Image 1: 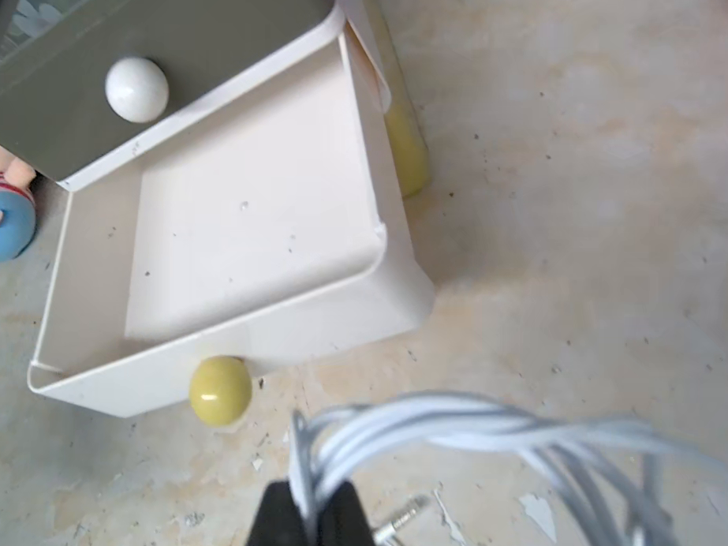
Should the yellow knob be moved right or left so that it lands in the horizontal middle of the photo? right
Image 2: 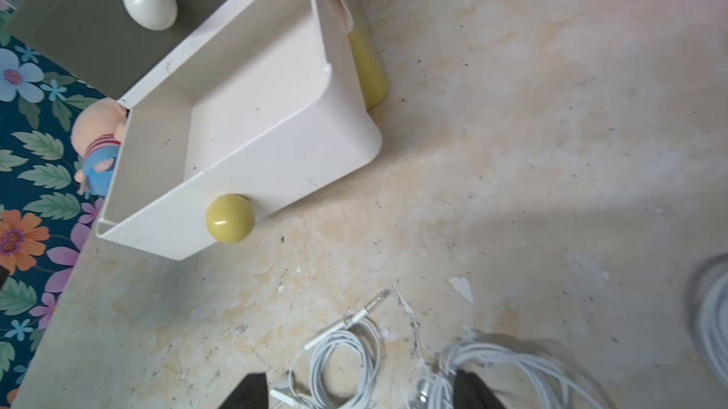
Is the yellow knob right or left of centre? left
